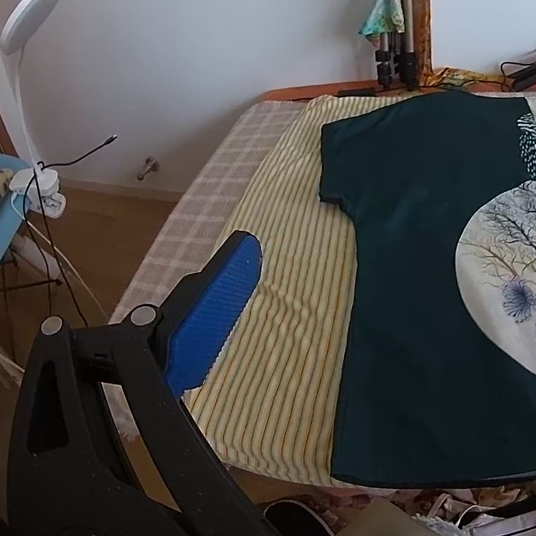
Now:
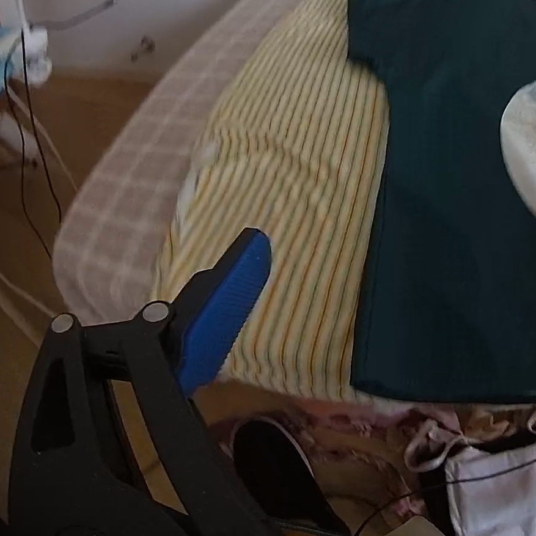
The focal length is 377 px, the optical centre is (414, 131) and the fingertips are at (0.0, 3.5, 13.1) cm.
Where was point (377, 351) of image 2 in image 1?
[349, 452]
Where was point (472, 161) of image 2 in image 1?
[428, 291]
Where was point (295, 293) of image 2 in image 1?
[287, 410]
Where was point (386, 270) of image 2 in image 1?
[356, 391]
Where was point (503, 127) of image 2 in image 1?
[458, 253]
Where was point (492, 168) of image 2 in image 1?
[447, 295]
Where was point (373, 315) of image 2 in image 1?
[345, 424]
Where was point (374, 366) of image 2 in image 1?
[347, 462]
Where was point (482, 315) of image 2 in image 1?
[436, 422]
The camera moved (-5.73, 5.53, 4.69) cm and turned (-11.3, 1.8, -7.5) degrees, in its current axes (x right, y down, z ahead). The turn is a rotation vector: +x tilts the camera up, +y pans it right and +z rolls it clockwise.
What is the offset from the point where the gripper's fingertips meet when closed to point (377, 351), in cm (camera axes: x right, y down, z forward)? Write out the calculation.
Same point in image 1: (349, 452)
Lens distortion: too large to triangulate
Depth ≈ 18.0 cm
Right of the camera ≈ -2.0 cm
Down from the camera ≈ 12.1 cm
From the fingertips = (right, down, depth) − fingertips = (-2.0, 12.1, 18.0) − (0.0, 3.5, 13.1) = (-2.0, 8.6, 4.9) cm
Between the fingers? no
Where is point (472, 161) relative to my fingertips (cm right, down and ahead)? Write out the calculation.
Same point in image 1: (428, 291)
Lens distortion: small
With the camera's turn undone = (428, 291) rotated by (11.3, -1.8, 7.5) degrees = (401, 209)
Parallax in x = 401 − 472 = -71 px
Pixels from centre = 401 − 414 = -13 px
Depth = (focal length × move right − pixels from centre × move ahead) / parallax = (377 × (-5.73) − (-13) × 4.69) / (-71) = (-2160.21 − (-60.97)) / (-71) = -2099.24 / (-71) = 29.6 cm
Right of the camera = (x − centre x) × depth / focal length = (472 − 414) × 29.6 / 377 = 4.6 cm
Down from the camera = (y − centre y) × depth / focal length = (161 − 131) × 29.6 / 377 = 2.4 cm
From the fingertips = (right, down, depth) − fingertips = (4.6, 2.4, 29.6) − (0.0, 3.5, 13.1) = (4.6, -1.1, 16.5) cm
Between the fingers? no
